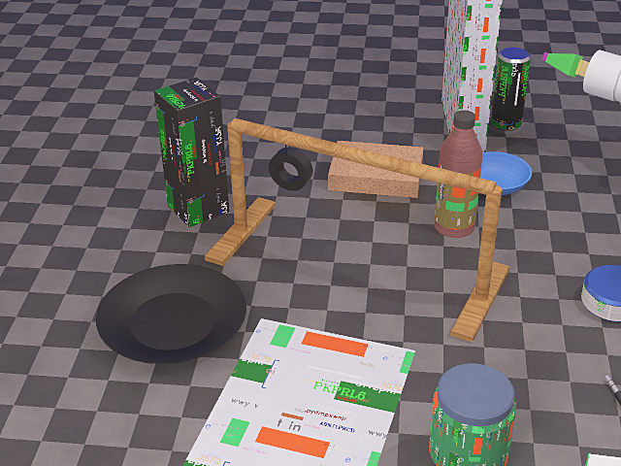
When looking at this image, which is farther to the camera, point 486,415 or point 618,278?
point 618,278

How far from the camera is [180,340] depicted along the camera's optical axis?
4.236 ft

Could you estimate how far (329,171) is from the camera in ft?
5.090

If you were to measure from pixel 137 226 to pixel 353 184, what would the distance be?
33.8cm

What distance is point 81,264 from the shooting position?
4.676ft

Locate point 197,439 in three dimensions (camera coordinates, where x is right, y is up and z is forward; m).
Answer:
(-0.132, -0.240, 1.163)

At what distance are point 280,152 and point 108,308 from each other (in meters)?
0.312

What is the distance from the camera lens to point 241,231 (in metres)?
1.463

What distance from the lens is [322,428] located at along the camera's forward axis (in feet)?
3.849

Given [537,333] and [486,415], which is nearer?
[486,415]

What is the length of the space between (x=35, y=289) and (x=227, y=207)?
0.311m

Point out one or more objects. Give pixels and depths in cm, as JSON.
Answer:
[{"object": "bowl", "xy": [506, 171], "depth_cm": 158.7}, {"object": "bottle", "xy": [462, 159], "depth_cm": 138.4}]

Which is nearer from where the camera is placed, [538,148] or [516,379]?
[516,379]

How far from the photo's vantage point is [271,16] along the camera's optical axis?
2075 millimetres

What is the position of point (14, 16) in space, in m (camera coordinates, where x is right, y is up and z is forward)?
(-0.620, 0.452, 2.088)

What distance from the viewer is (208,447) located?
1153mm

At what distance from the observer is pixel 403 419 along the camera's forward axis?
46.57 inches

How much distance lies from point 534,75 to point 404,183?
0.476 meters
